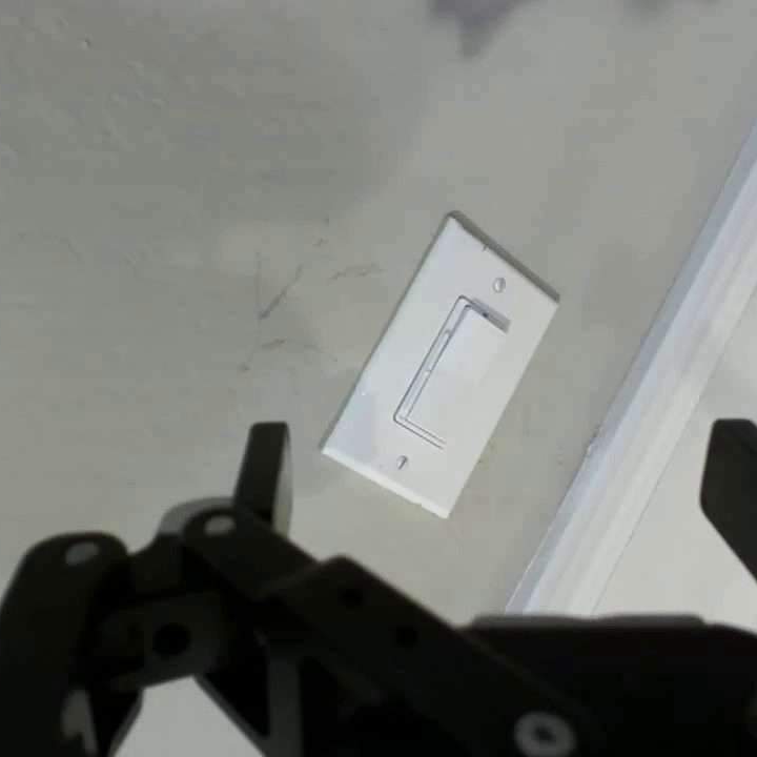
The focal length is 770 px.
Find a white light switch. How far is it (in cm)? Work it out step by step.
Location: (455, 368)
Endpoints: (381, 485), (508, 254)
Size in pixels = sqrt((508 - 381)^2 + (485 - 254)^2) = 264 px
Actual size ≈ 12.5 cm
Distance from the camera = focal length * actual size / size in pixels = 770 * 12.5 / 264 = 36.5 cm
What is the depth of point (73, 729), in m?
0.080
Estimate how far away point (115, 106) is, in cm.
28.4
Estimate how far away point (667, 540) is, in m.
0.471
